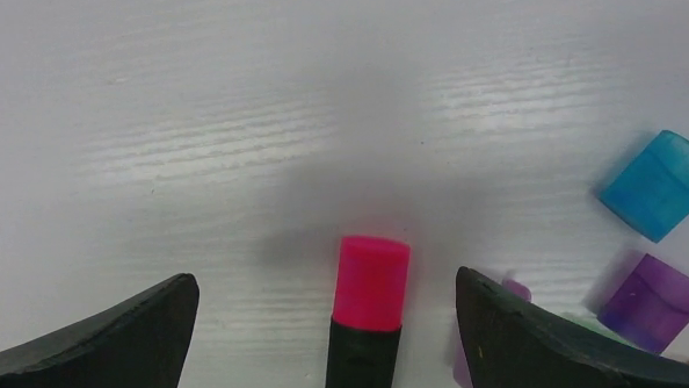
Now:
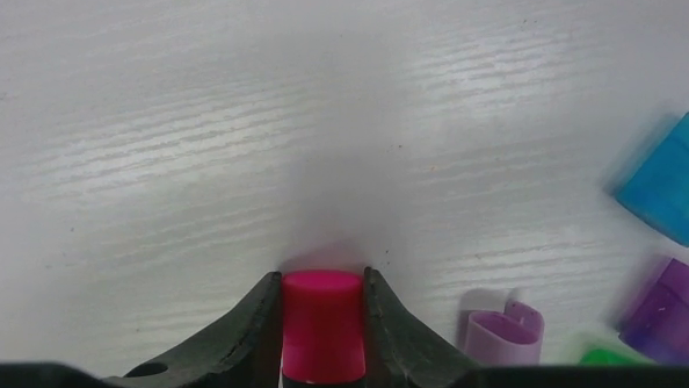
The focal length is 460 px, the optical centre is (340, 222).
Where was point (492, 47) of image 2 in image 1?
[503, 68]
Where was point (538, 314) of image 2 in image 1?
[529, 292]
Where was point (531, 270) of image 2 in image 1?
[526, 255]
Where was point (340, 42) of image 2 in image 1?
[379, 57]
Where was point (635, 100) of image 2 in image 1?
[620, 118]
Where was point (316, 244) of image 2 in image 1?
[347, 221]
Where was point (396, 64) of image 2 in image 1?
[423, 78]
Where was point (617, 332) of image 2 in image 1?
[595, 314]
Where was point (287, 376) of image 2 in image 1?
moved
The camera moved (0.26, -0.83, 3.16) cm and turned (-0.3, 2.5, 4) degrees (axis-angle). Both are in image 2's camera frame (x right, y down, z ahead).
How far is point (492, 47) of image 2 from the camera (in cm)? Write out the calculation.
In image 1: (503, 68)
Lens distortion: small
Without the rotation = (503, 68) rotated by (0.3, -2.5, -4) degrees = (470, 57)
Parallax in x = 470 - 492 = -22 px
Pixels from centre = 470 - 340 = 130 px
Depth = (focal length * move right - pixels from centre * move ahead) / parallax = (460 * 0.26 - 130 * 3.16) / (-22) = (119.6 - 410.8) / (-22) = -291.2 / (-22) = 13.2 cm
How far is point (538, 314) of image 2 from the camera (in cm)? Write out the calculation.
In image 1: (529, 292)
Lens distortion: small
Without the rotation = (529, 292) rotated by (0.3, -2.5, -4) degrees = (510, 276)
Parallax in y = 276 - 314 = -38 px
Pixels from centre = 276 - 222 = 54 px
Depth = (focal length * move down - pixels from centre * move ahead) / parallax = (460 * (-0.83) - 54 * 3.16) / (-38) = (-381.8 - 170.64) / (-38) = -552.44 / (-38) = 14.5 cm
